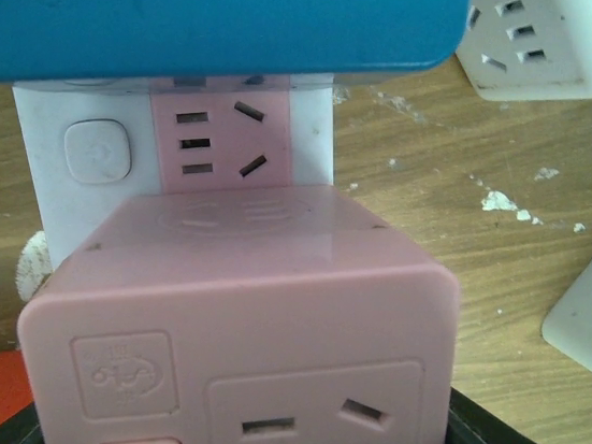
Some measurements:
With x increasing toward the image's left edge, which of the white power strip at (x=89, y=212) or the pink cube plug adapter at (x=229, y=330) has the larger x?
the white power strip

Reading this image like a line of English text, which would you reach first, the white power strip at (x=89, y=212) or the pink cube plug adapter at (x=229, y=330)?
the white power strip

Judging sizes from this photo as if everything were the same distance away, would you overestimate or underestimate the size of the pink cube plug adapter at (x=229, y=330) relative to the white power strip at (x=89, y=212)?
overestimate

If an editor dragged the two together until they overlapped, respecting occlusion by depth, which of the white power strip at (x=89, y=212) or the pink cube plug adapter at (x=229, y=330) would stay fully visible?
the pink cube plug adapter

